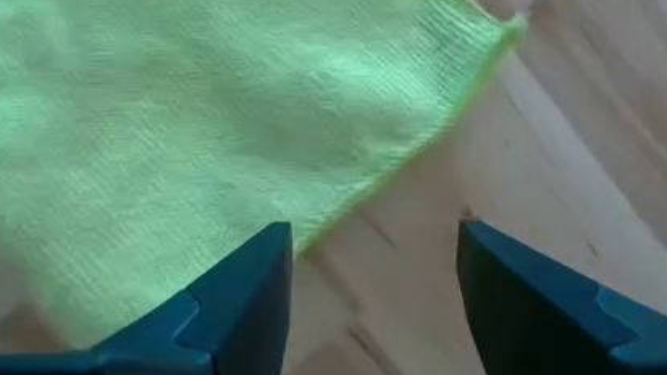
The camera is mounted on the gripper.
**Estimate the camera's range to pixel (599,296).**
2.9 in.

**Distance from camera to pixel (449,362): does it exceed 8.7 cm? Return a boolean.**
True

